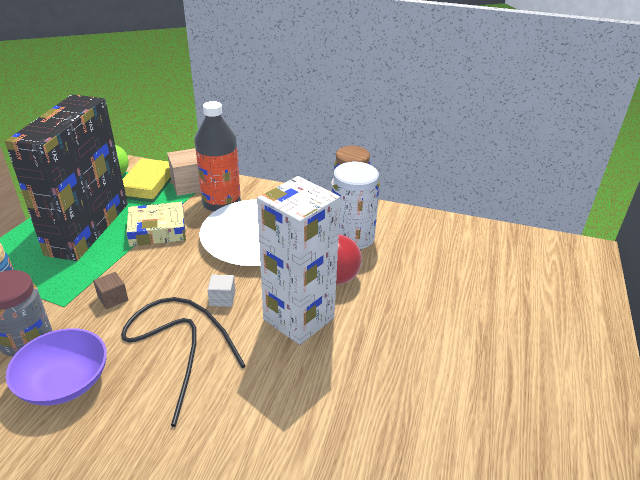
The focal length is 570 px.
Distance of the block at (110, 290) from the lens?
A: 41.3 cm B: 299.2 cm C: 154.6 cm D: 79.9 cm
D
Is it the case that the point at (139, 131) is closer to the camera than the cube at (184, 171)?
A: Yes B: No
B
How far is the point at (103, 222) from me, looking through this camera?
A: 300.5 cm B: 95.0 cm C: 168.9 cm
B
